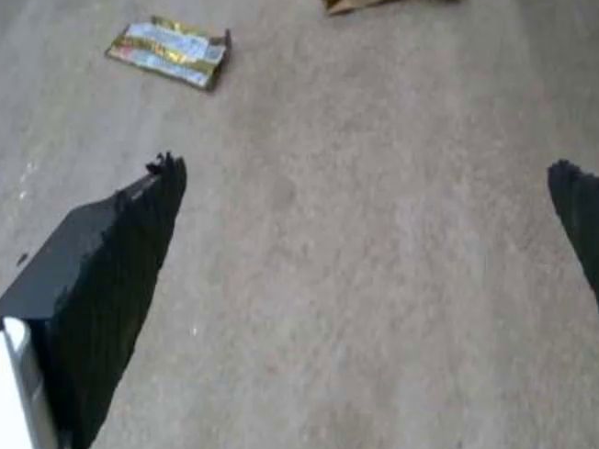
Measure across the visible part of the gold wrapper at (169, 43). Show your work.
Physical size: about 7.6 cm
Edges: (159, 73), (177, 22)
Size in pixels = sqrt((177 - 159)^2 + (73 - 22)^2) = 54 px
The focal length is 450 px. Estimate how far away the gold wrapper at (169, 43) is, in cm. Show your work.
Depth = focal length * physical size / size in pixels = 450 * 7.6 / 54 = 63.3 cm
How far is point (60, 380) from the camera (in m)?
0.064
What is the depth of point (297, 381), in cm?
35.0
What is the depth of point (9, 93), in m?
0.628
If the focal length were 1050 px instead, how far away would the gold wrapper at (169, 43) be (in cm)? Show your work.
Depth = focal length * physical size / size in pixels = 1050 * 7.6 / 54 = 147.8 cm
